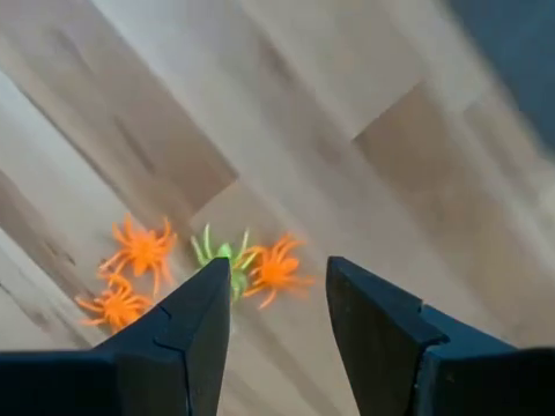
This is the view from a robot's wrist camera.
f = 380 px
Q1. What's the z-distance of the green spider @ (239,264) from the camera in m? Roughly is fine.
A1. 0.16 m

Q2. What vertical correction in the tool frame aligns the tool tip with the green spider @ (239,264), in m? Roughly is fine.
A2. 0.02 m down

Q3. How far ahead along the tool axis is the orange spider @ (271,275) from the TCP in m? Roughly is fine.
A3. 0.04 m

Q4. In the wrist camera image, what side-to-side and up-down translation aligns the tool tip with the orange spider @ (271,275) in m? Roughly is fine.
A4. 0.00 m left, 0.03 m down

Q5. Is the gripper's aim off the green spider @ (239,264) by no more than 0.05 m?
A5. yes

